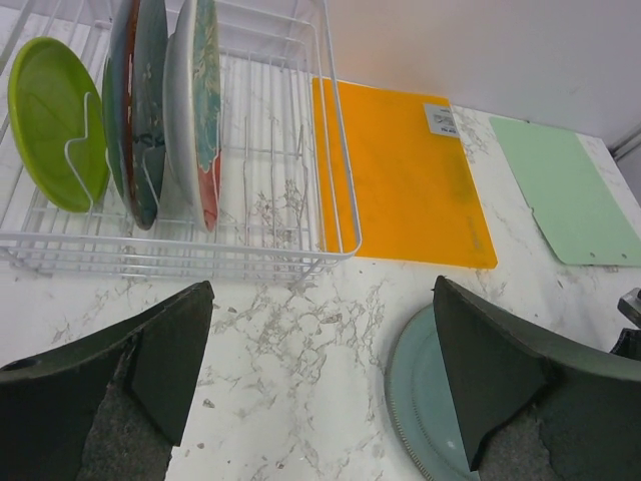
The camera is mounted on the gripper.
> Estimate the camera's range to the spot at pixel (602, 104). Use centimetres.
About 72.8 cm
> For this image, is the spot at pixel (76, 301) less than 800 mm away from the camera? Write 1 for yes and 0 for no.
1
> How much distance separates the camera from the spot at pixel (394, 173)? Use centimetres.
About 55.9 cm
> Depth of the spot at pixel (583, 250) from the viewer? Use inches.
About 23.7 in
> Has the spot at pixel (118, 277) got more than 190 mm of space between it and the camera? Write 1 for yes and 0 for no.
1
